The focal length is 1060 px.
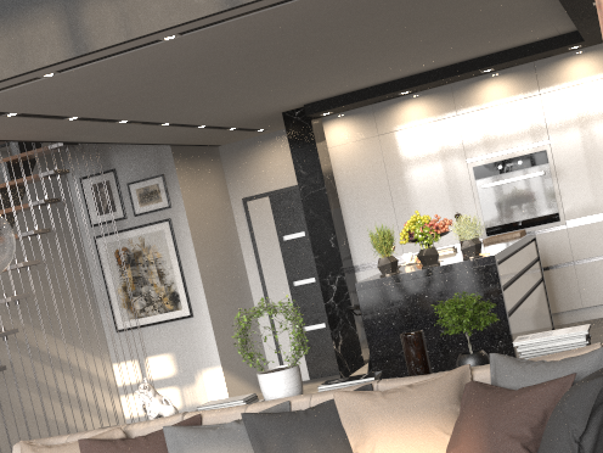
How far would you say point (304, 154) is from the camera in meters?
9.76

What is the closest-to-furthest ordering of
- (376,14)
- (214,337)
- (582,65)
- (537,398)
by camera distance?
(537,398)
(376,14)
(582,65)
(214,337)

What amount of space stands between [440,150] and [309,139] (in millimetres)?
1186

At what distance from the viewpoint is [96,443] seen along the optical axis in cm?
483

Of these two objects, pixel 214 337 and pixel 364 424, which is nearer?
pixel 364 424

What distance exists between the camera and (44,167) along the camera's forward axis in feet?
34.2

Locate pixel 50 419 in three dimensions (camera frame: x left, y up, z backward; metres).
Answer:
(2.28, -1.75, -9.51)

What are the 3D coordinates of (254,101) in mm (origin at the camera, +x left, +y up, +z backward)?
(376, 986, -8670)

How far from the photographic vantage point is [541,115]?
9.41 m

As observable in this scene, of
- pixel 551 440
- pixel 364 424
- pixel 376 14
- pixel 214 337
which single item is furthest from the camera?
pixel 214 337

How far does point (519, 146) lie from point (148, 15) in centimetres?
493

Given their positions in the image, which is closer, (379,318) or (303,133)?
(379,318)

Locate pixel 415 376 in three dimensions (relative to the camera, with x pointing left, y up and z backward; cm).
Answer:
(-50, -66, -465)

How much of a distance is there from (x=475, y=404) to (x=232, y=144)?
7.65 m

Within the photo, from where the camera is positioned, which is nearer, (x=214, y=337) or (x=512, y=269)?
(x=512, y=269)

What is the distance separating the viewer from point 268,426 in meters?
4.51

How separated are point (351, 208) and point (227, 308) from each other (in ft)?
5.86

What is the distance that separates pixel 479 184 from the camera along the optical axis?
9604 mm

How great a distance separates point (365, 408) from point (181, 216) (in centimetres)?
624

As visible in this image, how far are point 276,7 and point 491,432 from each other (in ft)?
8.27

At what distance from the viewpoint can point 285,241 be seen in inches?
446

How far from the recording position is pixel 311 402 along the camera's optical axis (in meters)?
4.75

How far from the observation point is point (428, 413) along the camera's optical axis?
430cm
